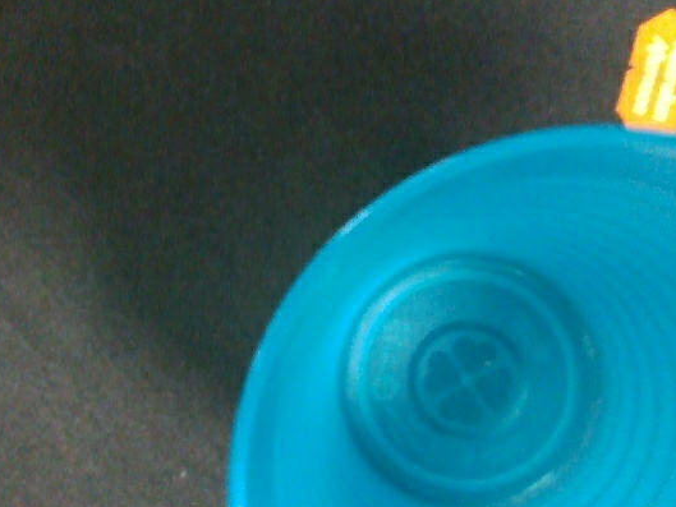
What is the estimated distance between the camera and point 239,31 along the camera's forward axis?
16.2 cm

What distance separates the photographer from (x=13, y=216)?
0.161 m

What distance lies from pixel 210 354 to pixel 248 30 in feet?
0.224

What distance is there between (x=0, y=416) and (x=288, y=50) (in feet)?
0.318

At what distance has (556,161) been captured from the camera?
86 millimetres

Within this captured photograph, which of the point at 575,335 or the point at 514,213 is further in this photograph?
the point at 575,335

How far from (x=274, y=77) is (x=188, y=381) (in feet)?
0.217

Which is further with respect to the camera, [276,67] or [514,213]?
[276,67]

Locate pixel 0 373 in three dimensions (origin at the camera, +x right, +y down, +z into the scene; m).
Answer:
(-0.070, 0.025, 0.160)

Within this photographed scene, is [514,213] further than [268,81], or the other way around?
[268,81]

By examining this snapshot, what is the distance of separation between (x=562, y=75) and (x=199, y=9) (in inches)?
3.01

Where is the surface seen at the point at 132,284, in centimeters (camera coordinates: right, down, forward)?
(-4.3, 0.6, 16.1)

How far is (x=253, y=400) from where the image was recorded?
0.079m

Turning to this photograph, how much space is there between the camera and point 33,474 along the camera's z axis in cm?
16.0

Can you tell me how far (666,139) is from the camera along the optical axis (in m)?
0.080

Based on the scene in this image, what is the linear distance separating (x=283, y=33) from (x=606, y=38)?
6.7cm

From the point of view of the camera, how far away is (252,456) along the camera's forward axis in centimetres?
8.2

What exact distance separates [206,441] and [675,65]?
0.405ft

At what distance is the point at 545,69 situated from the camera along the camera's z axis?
6.42 inches

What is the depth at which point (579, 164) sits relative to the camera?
8.8 cm

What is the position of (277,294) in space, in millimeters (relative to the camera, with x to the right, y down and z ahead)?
(-13, 9, 162)
